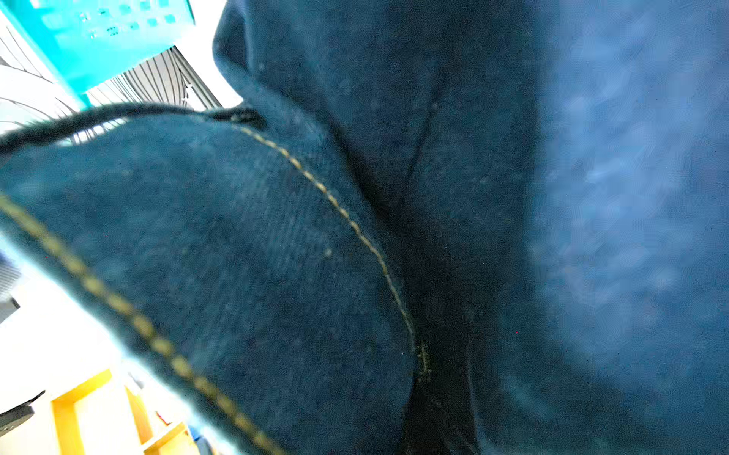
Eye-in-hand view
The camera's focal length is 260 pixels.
<question>distance camera the spot at (104, 28)
Reply in plain English.</question>
<answer>Looks like 18.3 centimeters.</answer>
<question>What's the camera's distance to the spot at (608, 55)? Reply in plain English.</question>
<answer>Close to 4.0 centimeters.</answer>
<question>What's the depth of the spot at (107, 131) in this frame? Reply in plain English.</question>
<answer>The depth is 5.6 centimeters.</answer>
